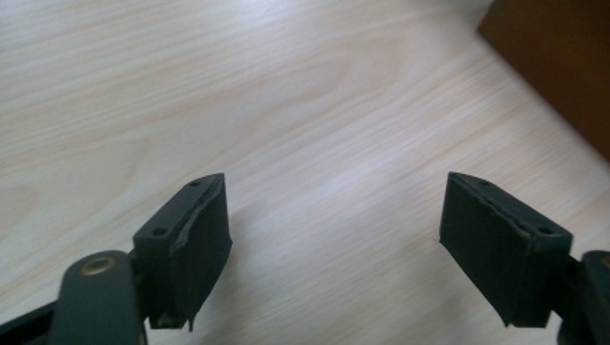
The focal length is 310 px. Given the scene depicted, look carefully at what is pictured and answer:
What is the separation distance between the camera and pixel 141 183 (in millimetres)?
121

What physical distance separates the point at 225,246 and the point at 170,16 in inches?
5.20

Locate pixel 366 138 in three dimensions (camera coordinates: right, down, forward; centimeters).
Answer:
(2.6, -1.5, 13.4)

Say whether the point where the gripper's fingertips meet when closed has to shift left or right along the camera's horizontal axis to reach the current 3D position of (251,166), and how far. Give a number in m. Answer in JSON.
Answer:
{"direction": "left", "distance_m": 0.031}

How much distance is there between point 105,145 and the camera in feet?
0.42

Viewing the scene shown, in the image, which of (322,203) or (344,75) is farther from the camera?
(344,75)

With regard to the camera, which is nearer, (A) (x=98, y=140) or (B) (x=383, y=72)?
(A) (x=98, y=140)

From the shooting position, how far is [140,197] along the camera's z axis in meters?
0.12

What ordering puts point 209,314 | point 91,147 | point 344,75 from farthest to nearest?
point 344,75 > point 91,147 > point 209,314

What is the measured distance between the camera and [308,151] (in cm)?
13.0

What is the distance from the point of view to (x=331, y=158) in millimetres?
129

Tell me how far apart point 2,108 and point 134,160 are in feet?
0.21

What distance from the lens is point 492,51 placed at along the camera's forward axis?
0.16m

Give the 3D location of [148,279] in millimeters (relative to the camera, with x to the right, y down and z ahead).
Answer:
(-30, 21, 61)

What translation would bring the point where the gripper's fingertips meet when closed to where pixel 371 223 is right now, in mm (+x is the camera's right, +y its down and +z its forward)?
(16, 12, 5)

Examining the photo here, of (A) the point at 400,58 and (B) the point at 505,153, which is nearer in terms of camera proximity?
(B) the point at 505,153

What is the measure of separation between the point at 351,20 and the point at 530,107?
0.10m

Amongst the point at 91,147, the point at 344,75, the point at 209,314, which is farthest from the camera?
the point at 344,75

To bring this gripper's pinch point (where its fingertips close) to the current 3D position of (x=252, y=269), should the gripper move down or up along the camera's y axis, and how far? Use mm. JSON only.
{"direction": "down", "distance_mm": 27}

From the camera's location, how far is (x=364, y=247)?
0.376ft

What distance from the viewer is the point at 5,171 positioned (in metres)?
0.12

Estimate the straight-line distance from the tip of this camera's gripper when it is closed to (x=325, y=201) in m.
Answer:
0.009

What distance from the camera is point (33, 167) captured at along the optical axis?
4.79 inches

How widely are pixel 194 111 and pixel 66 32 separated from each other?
0.08 m

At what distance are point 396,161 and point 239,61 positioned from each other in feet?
0.28

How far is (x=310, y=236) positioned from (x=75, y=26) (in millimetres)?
156

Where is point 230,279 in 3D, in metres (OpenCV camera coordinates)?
(-0.026, 0.037, 0.108)
